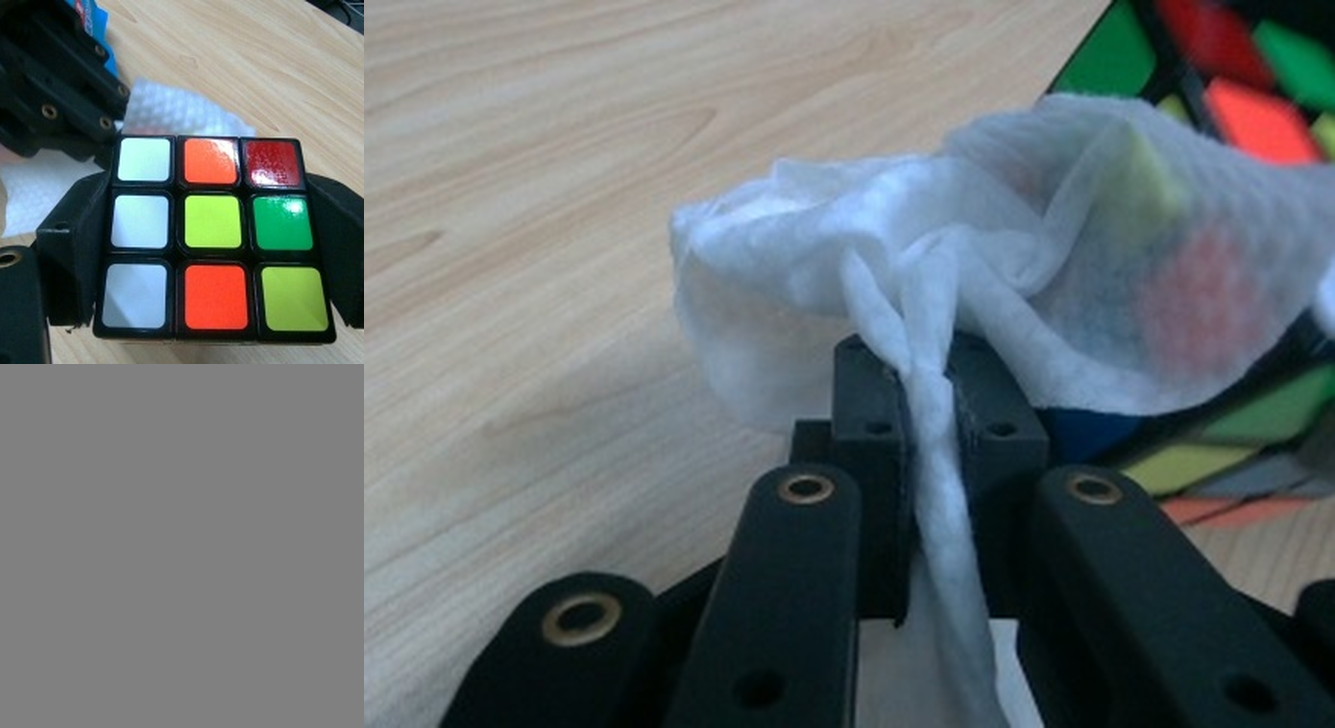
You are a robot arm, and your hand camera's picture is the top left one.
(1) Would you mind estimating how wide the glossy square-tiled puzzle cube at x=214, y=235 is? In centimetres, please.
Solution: 4.9
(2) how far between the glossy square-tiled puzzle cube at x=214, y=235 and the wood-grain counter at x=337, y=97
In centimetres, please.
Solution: 26.6
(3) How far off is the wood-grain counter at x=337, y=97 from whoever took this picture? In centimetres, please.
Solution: 28.8
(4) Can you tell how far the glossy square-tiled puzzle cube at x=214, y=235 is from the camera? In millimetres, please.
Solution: 77
